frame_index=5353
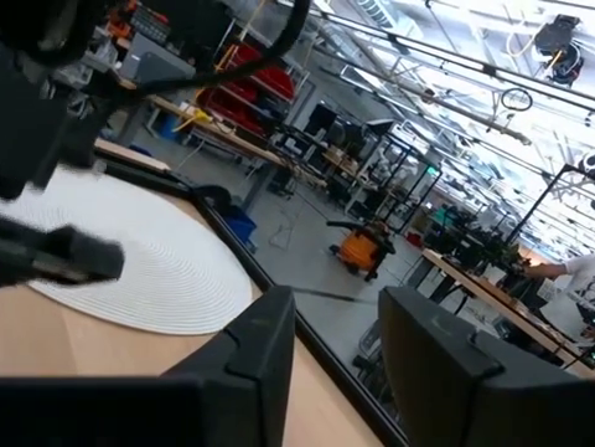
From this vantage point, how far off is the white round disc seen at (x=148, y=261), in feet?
1.6
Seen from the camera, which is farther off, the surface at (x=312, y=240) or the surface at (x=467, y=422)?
surface at (x=312, y=240)
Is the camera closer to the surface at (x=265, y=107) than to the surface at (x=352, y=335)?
No
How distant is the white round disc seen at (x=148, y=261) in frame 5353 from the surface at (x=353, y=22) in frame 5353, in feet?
18.4
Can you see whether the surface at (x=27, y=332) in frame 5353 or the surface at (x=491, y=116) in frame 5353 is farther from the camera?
surface at (x=491, y=116) in frame 5353
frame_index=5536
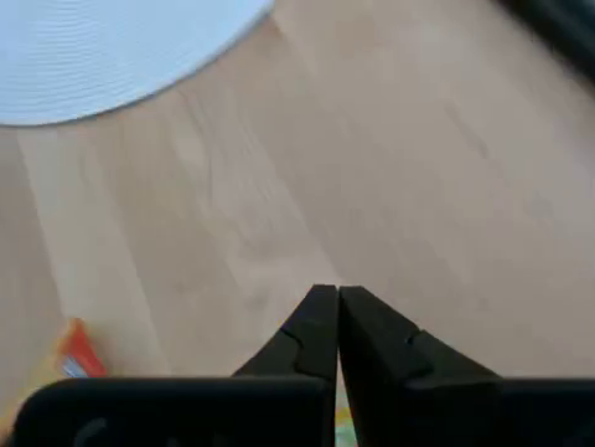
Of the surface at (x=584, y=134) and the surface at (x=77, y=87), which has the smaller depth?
surface at (x=584, y=134)
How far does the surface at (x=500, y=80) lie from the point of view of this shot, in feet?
0.7
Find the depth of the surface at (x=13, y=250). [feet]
0.8
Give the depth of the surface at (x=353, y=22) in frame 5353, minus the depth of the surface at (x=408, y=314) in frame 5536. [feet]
16.9
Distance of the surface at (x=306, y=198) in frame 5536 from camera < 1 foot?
Yes
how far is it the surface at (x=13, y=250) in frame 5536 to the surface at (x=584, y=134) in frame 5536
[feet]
1.0
